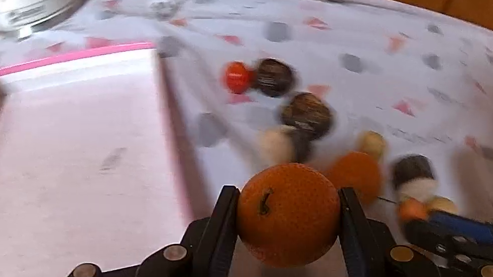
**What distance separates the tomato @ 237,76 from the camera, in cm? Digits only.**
27.3

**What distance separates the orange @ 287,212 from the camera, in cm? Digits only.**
9.7

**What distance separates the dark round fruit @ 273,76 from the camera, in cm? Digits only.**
28.5

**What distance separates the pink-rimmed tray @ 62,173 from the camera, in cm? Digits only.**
17.7

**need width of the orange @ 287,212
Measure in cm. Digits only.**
3.6

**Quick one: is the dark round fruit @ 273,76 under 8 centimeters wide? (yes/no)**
Yes.

